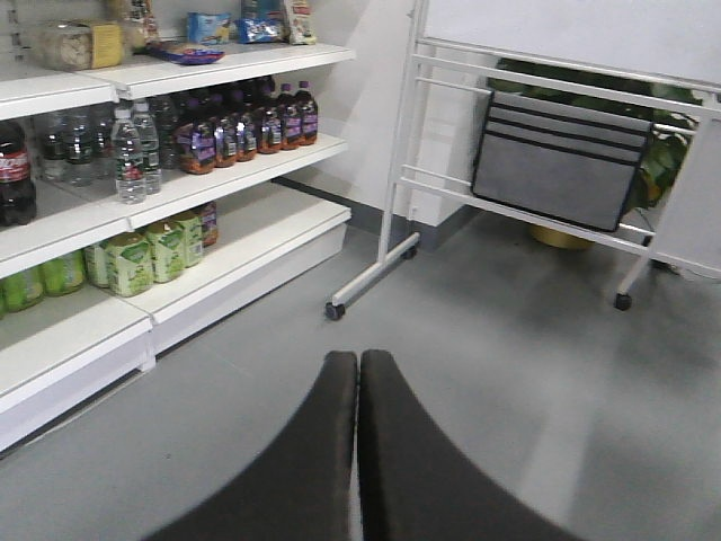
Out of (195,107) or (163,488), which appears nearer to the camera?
(163,488)

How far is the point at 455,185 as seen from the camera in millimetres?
1703

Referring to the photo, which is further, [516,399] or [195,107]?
[195,107]

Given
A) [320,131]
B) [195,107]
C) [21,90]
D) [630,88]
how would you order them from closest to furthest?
1. [21,90]
2. [630,88]
3. [195,107]
4. [320,131]

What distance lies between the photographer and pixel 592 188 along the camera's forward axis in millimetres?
1361

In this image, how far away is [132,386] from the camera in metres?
1.380

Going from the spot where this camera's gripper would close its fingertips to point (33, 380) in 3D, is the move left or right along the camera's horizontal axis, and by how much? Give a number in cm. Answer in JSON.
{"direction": "left", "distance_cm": 67.3}

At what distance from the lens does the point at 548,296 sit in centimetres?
178.1

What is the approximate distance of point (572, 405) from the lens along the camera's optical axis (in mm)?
1360

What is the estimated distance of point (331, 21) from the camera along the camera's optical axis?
1.824 m

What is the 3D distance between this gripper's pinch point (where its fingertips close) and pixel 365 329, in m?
1.451

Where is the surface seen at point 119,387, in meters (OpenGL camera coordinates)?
(-0.585, -0.333, -1.374)

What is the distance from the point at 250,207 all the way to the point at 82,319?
0.703 meters

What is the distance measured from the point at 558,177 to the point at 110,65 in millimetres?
1099

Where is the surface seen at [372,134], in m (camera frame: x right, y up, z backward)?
(0.044, 0.396, -1.896)

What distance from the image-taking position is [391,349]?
1.480m

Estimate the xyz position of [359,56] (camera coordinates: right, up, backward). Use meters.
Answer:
(0.002, 0.633, -1.822)

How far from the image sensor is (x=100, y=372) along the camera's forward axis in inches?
51.72

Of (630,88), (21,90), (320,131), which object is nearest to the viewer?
(21,90)

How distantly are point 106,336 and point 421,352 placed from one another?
77.5cm

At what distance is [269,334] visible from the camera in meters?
1.522

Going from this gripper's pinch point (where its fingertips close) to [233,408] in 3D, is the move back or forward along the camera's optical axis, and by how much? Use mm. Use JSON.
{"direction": "forward", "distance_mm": 1157}

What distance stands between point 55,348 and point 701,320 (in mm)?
1971

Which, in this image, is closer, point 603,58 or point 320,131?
point 603,58

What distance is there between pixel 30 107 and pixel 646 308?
1.748 metres

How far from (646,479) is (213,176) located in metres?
1.279

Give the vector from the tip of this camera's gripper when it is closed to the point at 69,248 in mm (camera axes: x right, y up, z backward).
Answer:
(-615, 35, -1073)
